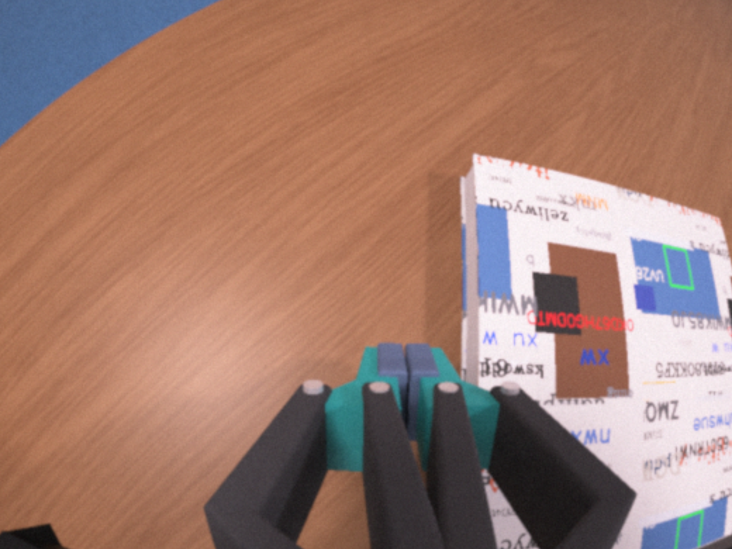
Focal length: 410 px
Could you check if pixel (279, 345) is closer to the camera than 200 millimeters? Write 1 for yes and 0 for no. 1
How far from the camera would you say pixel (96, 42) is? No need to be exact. It's about 1012 millimeters away.
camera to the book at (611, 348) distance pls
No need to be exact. Approximately 141 millimeters.
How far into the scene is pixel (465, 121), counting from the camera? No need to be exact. About 194 millimeters from the camera.
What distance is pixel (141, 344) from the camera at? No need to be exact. Pixel (141, 344) sits about 141 millimeters away.
